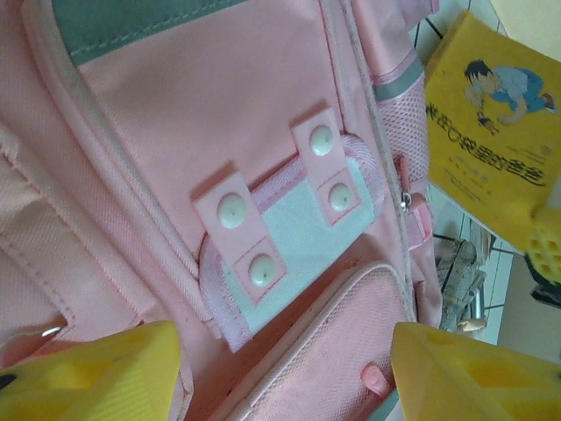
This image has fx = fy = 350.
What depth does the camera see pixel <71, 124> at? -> Looks like 9.8 cm.
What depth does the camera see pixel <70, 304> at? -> Looks like 10.4 cm.
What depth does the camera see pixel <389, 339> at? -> Looks like 23.7 cm.
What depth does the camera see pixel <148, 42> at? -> Looks like 11.1 cm.
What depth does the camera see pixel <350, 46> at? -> Looks like 17.8 cm.
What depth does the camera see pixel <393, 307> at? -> Looks like 23.0 cm.
